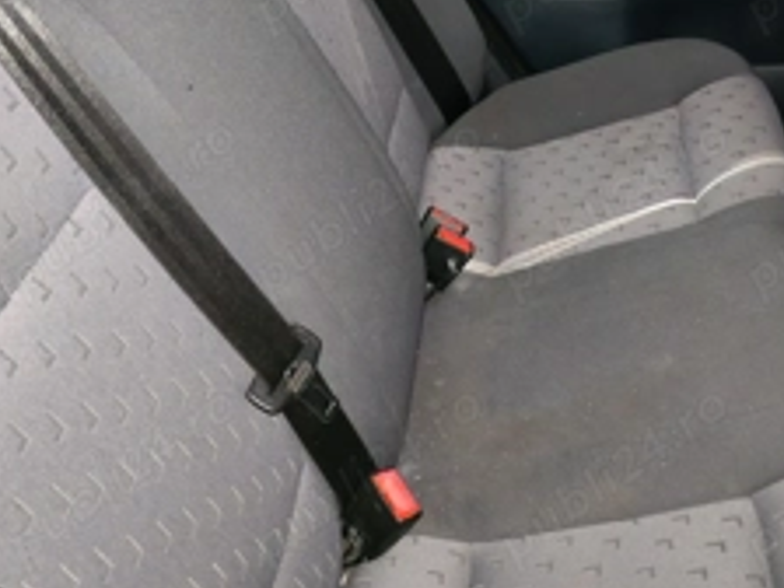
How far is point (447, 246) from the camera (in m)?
1.210
